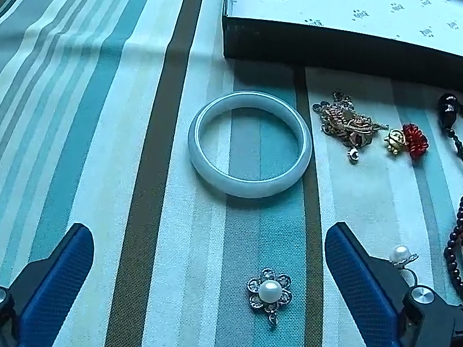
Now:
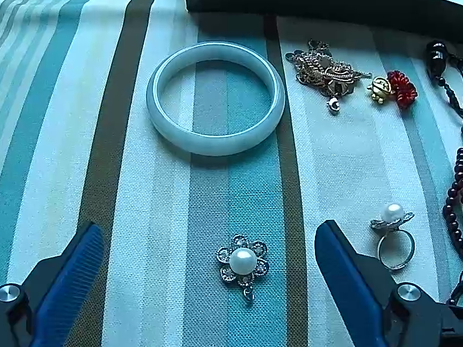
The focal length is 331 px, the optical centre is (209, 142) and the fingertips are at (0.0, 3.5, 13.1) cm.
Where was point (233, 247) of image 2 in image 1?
[262, 279]
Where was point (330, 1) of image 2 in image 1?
[354, 55]
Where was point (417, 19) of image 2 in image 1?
[433, 72]
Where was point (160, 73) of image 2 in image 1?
[201, 118]
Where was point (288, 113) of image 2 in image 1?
[313, 162]
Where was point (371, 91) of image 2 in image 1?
[387, 142]
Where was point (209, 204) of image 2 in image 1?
[242, 241]
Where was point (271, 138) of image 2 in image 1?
[298, 184]
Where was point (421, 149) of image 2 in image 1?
[428, 198]
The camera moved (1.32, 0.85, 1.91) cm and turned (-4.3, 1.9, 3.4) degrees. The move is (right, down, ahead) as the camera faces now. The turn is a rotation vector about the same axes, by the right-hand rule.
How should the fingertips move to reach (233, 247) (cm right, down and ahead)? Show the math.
Same point in image 1: (262, 279)
Lens distortion: too large to triangulate
Estimated depth ≈ 12.8 cm
Right of the camera ≈ 1.0 cm
Down from the camera ≈ 4.2 cm
Offset = (right, down, depth) - fingertips = (1.0, 4.2, 12.8) - (0.0, 3.5, 13.1) = (1.0, 0.7, -0.3) cm
Between the fingers? yes
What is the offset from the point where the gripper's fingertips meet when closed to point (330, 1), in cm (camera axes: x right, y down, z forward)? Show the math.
Same point in image 1: (354, 55)
Lens distortion: too large to triangulate
Estimated depth ≈ 18.7 cm
Right of the camera ≈ 7.7 cm
Down from the camera ≈ -9.0 cm
Offset = (right, down, depth) - fingertips = (7.7, -9.0, 18.7) - (0.0, 3.5, 13.1) = (7.7, -12.5, 5.6) cm
Between the fingers? no
